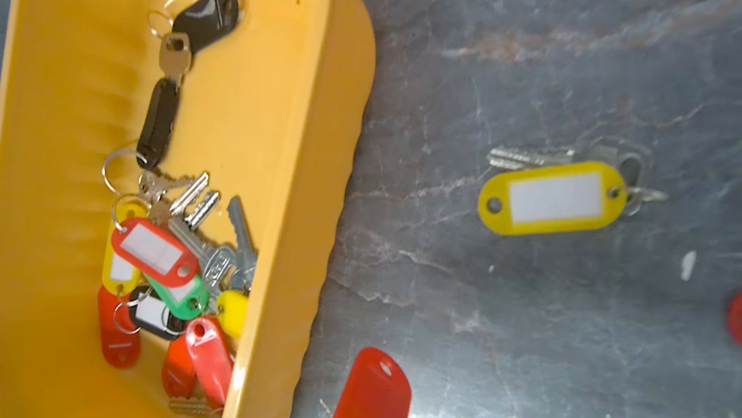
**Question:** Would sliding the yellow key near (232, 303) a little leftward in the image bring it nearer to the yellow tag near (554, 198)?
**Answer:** no

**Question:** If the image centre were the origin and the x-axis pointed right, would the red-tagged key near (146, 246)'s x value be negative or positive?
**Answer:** negative

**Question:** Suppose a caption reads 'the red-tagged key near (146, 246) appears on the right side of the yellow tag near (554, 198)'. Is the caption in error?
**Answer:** yes

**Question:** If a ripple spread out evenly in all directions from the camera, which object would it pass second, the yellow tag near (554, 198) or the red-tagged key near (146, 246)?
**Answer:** the red-tagged key

